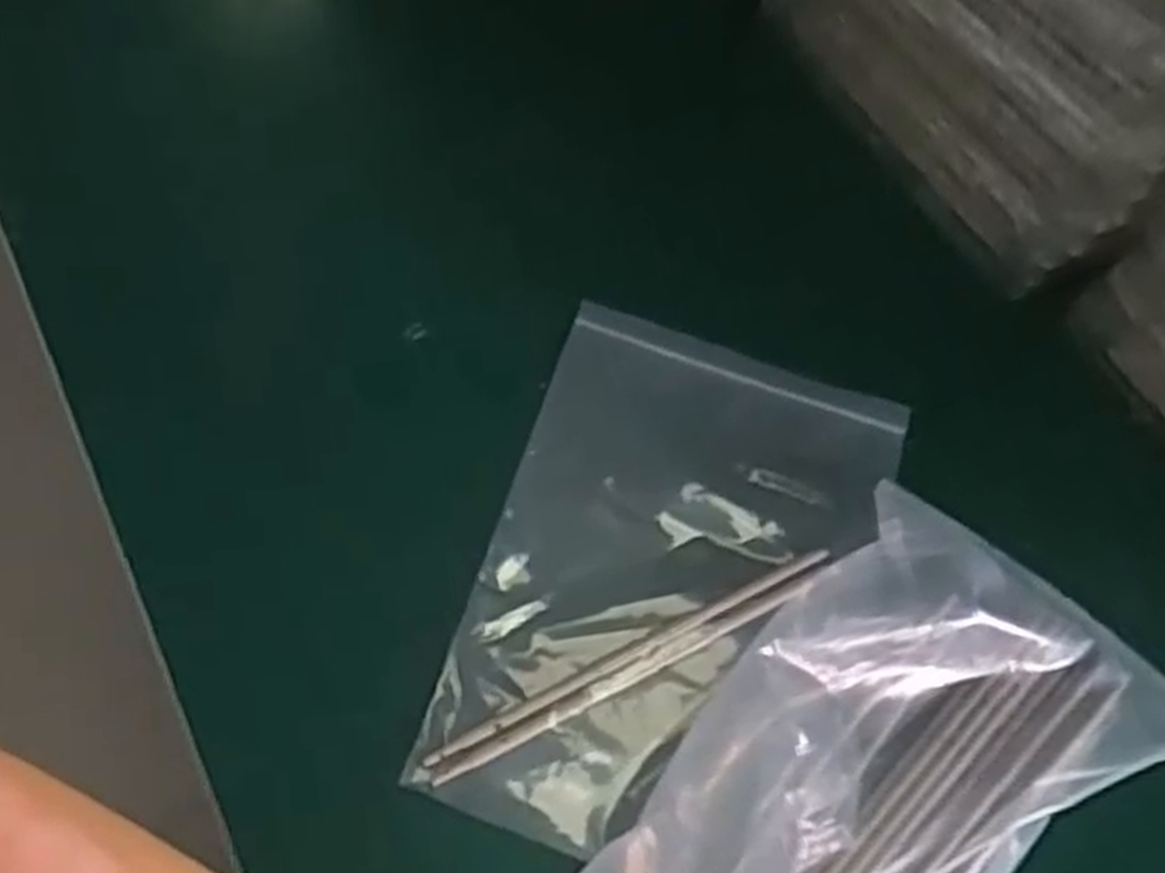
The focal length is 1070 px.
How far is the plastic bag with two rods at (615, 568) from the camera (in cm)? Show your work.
Edge pixels: (750, 359), (562, 854)
Actual size: about 28.7 cm
Size in the image = sqrt((750 - 562)^2 + (854 - 359)^2) = 529 px
Depth = focal length * actual size / size in the image = 1070 * 28.7 / 529 = 58.1 cm
